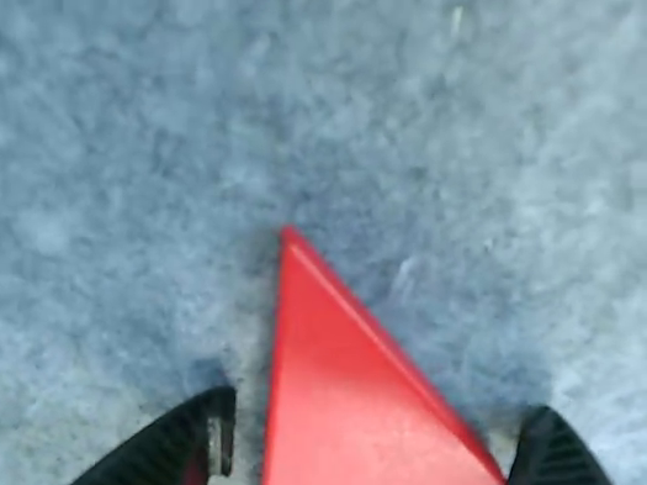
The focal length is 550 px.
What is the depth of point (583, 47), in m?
0.09
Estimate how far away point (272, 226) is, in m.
0.10
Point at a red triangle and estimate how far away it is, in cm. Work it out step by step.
Pixel: (371, 462)
Endpoints: (269, 409), (467, 427)
Apparent size = √((467 - 269)² + (427 - 409)²) = 199 px
Real size ≈ 3.9 cm
Depth = focal length · real size / apparent size = 550 · 3.9 / 199 = 10.8 cm
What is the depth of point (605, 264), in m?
0.10
